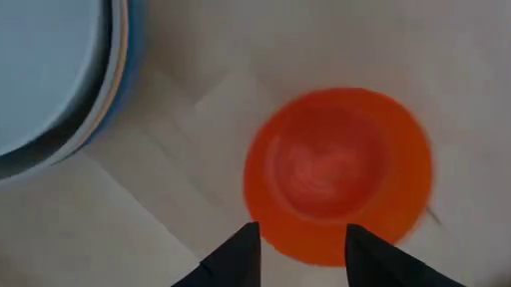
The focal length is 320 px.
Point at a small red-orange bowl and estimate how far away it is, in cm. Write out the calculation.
Position in the image: (339, 189)
Edge pixels: (250, 212), (425, 135)
Apparent size = sqrt((425 - 250)**2 + (212 - 135)**2) = 191 px
True size ~ 14.1 cm
Depth = focal length * true size / apparent size = 320 * 14.1 / 191 = 23.6 cm
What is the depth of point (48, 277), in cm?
27.8
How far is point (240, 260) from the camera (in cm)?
7.7
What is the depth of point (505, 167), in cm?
24.4
